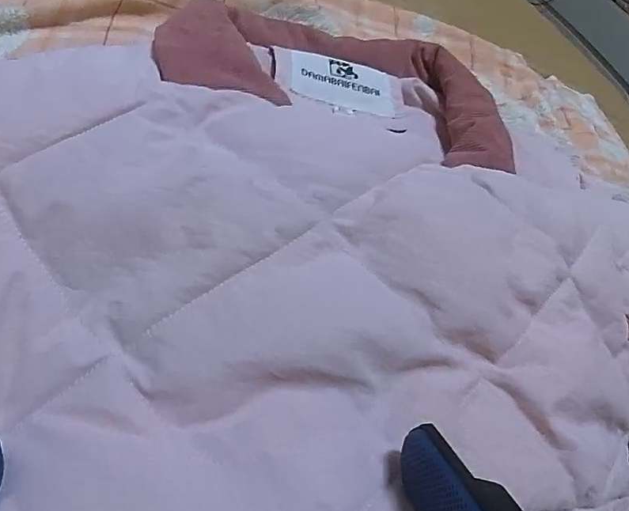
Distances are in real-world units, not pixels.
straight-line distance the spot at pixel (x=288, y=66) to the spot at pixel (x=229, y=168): 7 inches
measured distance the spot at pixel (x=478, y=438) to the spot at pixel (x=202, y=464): 3 inches
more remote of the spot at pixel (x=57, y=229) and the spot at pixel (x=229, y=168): the spot at pixel (x=229, y=168)
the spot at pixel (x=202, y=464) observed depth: 4 inches
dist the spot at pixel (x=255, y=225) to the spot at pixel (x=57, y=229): 2 inches
